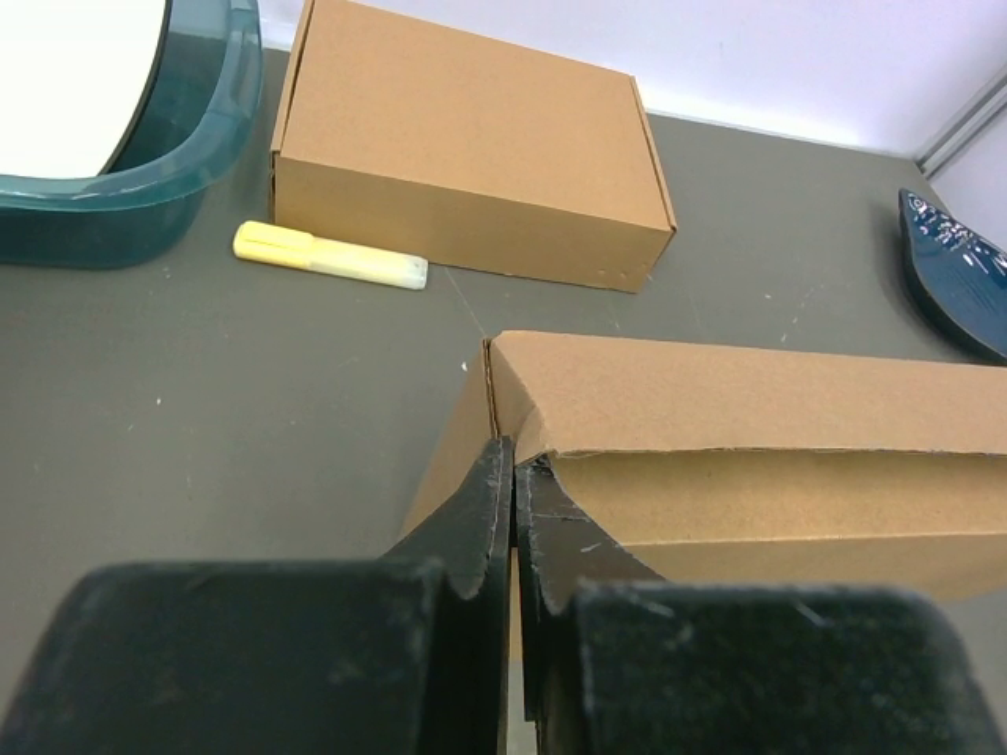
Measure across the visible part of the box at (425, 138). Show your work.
True span ≈ 25.8 cm
Edges: (281, 106), (666, 194)
Span in pixels = √((666 - 281)² + (194 - 106)²) = 395 px
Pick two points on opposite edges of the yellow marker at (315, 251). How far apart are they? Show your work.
True span ≈ 11.6 cm
Edges: (234, 237), (426, 272)
Span in pixels = √((426 - 234)² + (272 - 237)²) = 195 px
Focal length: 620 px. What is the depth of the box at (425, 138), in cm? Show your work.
Distance from the camera = focal length · true span / span in pixels = 620 · 25.8 / 395 = 40.5 cm
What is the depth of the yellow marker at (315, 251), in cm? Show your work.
Distance from the camera = focal length · true span / span in pixels = 620 · 11.6 / 195 = 36.9 cm
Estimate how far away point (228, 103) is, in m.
0.324
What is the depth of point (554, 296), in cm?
43.6
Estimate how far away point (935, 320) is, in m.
0.544
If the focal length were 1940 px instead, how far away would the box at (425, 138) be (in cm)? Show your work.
Distance from the camera = focal length · true span / span in pixels = 1940 · 25.8 / 395 = 126.7 cm
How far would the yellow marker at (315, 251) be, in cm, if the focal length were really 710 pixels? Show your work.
Distance from the camera = focal length · true span / span in pixels = 710 · 11.6 / 195 = 42.2 cm
